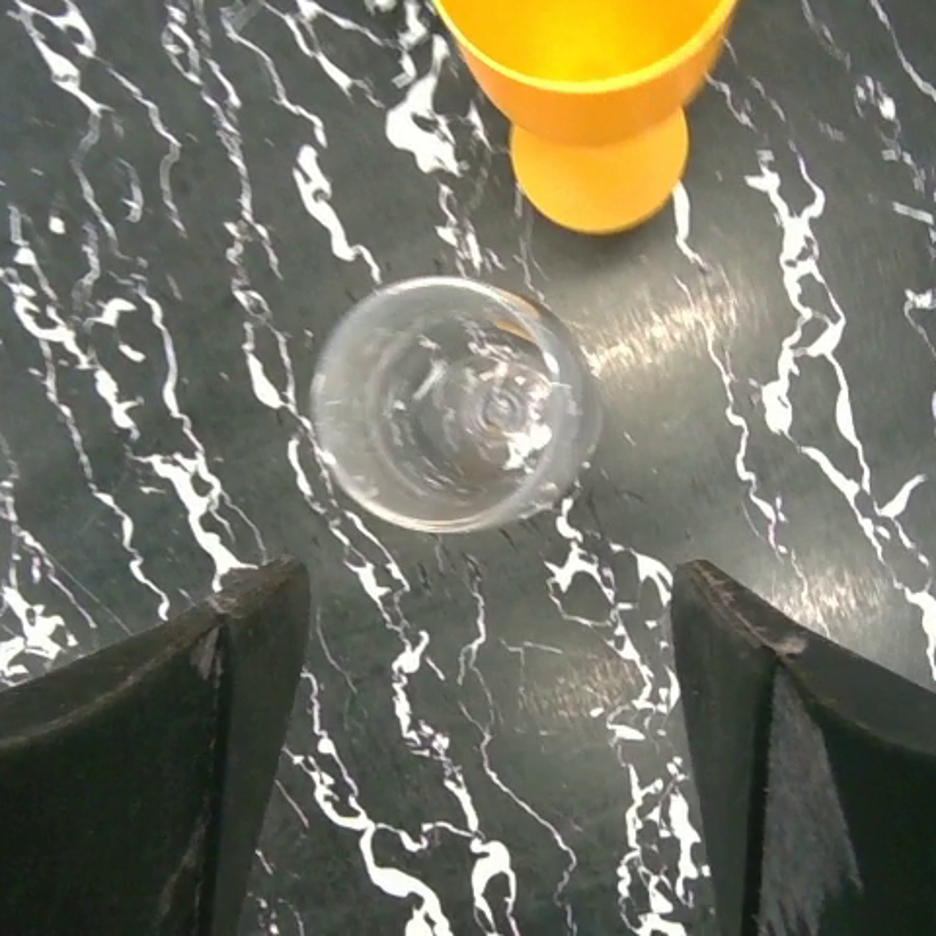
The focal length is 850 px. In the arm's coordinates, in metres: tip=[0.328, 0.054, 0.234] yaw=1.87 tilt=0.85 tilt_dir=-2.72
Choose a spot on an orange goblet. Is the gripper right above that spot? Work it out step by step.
Orange goblet: at (589, 100)
Spot straight below the gripper: (573, 503)
Error right in the image ≈ 0.016 m
Error up in the image ≈ 0.107 m
Image right, in the arm's axes = (cos(yaw), sin(yaw)) = (cos(1.87), sin(1.87)) = (-0.295, 0.956)
Image up, in the arm's axes = (-sin(yaw), cos(yaw)) = (-0.956, -0.295)
Move = error right × image right + error up × image up = 0.016 × (-0.295, 0.956) + 0.107 × (-0.956, -0.295) = (-0.107, -0.016) m
Target = tip + move = (0.328, 0.054) + (-0.107, -0.016) = (0.221, 0.038) m
Distance to move = √((-0.107)² + (-0.016)²) = 0.108 m
Lined up (within 0.02 m)? 0.108 ≥ 0.02, so no
